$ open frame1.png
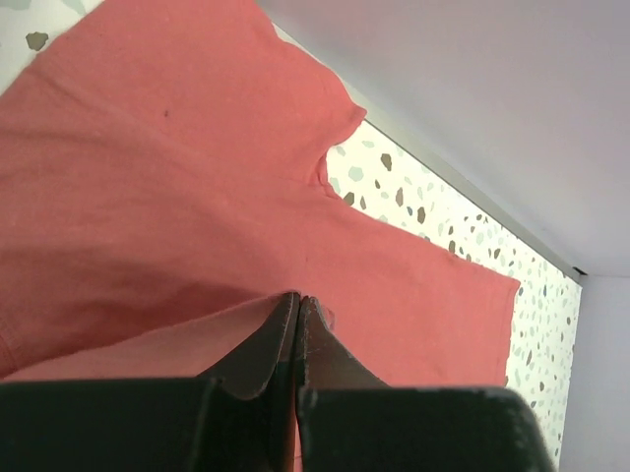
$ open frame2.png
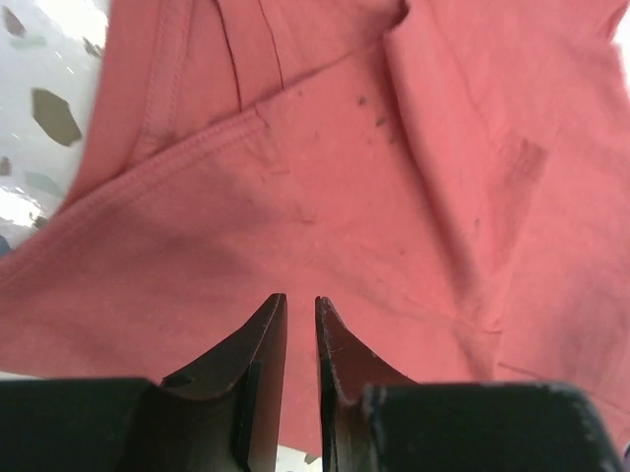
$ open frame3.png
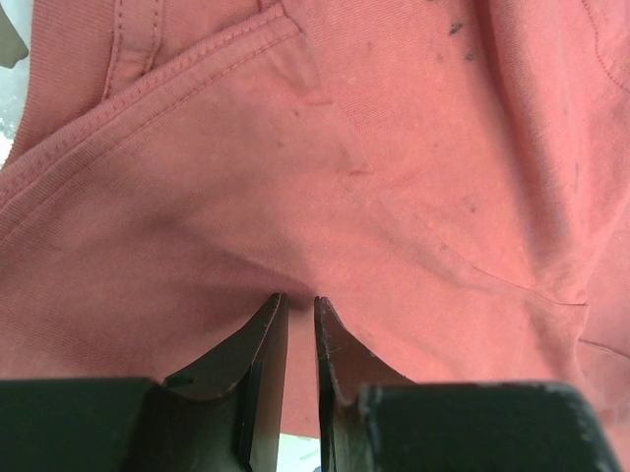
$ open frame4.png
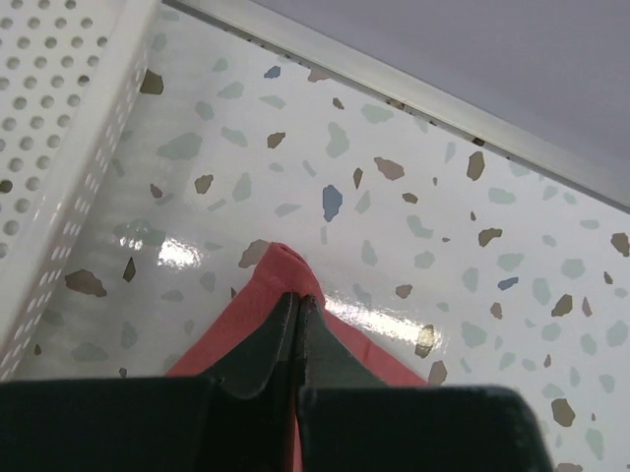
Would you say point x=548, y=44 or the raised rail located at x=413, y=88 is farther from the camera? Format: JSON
{"value": "raised rail located at x=413, y=88"}
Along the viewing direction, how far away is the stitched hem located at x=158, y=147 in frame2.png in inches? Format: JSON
{"value_in": 6.3}
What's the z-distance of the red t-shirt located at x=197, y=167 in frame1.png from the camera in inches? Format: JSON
{"value_in": 10.6}
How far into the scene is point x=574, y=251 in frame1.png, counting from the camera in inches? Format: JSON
{"value_in": 25.2}
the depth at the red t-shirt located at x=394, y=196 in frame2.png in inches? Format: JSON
{"value_in": 8.5}
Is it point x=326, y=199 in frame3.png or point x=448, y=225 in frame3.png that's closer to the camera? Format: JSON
{"value": "point x=326, y=199 in frame3.png"}
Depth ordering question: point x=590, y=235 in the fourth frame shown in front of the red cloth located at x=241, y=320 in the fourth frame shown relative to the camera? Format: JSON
{"value": false}
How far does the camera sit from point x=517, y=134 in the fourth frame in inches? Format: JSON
{"value_in": 10.4}
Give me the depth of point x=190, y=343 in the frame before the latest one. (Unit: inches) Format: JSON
{"value_in": 5.6}
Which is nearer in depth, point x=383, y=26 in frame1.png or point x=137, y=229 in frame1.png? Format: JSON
{"value": "point x=137, y=229 in frame1.png"}
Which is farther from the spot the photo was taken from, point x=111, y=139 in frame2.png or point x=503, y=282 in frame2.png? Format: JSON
{"value": "point x=503, y=282 in frame2.png"}
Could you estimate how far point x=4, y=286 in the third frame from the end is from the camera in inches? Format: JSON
{"value_in": 5.8}
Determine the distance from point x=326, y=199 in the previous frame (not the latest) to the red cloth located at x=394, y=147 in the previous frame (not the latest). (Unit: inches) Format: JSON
{"value_in": 1.3}
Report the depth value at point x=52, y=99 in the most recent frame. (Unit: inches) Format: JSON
{"value_in": 7.8}
